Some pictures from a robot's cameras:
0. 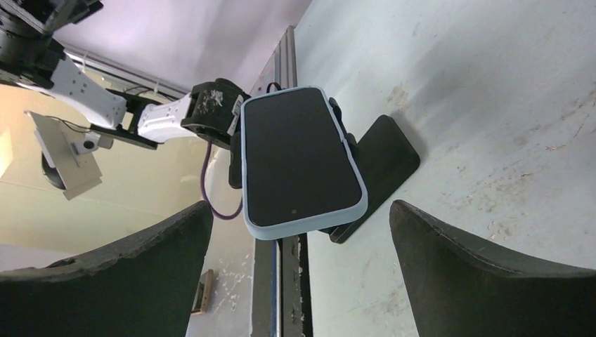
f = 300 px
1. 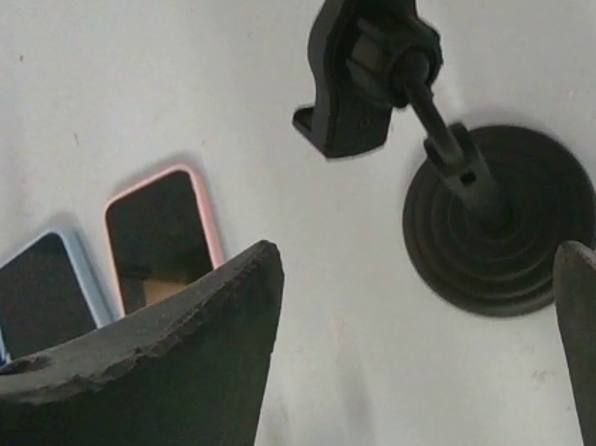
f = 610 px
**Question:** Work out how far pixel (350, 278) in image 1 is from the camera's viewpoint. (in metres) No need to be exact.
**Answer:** The depth at pixel (350, 278) in image 1 is 0.38 m.

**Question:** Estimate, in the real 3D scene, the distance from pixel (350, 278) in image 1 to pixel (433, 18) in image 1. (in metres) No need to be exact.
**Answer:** The Euclidean distance from pixel (350, 278) in image 1 to pixel (433, 18) in image 1 measures 0.18 m.

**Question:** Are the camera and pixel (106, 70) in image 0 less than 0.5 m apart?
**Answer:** no

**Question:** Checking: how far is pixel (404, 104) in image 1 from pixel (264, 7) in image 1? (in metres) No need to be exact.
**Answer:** The 3D distance between pixel (404, 104) in image 1 and pixel (264, 7) in image 1 comes to 0.30 m.

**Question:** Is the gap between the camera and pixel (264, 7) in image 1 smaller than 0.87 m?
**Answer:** yes

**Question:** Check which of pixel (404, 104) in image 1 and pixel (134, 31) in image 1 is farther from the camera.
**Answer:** Comparing pixel (404, 104) in image 1 with pixel (134, 31) in image 1, the object at greater depth is pixel (134, 31) in image 1.

